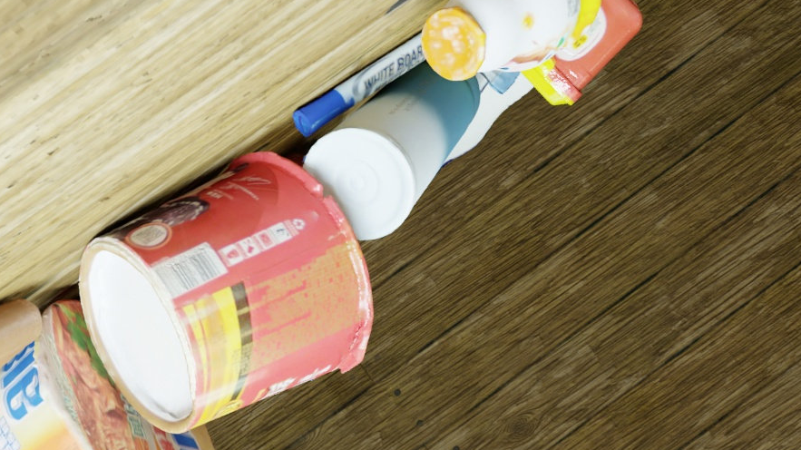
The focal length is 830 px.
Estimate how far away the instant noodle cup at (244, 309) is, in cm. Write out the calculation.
Edges: (92, 339), (357, 241)
Actual size parallel to the image plane ≈ 15.4 cm
Size in the image = √((357 - 92)² + (339 - 241)²) = 283 px
Distance = focal length · actual size / size in the image = 830 · 15.4 / 283 = 45.2 cm
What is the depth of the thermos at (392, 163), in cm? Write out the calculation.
Edges: (327, 191), (477, 78)
Actual size parallel to the image plane ≈ 12.0 cm
Size in the image = √((477 - 327)² + (191 - 78)²) = 188 px
Distance = focal length · actual size / size in the image = 830 · 12.0 / 188 = 53.0 cm
